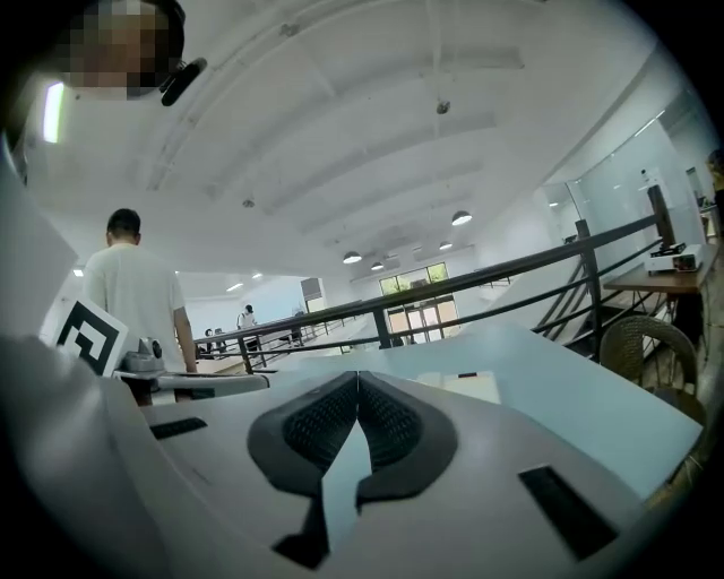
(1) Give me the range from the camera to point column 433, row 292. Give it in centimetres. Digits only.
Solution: 87.0
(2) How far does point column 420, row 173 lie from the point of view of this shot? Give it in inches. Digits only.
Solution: 147.8
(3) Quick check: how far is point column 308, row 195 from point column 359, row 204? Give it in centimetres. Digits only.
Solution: 153.3
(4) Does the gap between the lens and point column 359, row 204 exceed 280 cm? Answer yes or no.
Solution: Yes
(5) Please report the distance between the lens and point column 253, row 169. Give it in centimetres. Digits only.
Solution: 250.0
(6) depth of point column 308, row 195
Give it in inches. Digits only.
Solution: 149.7
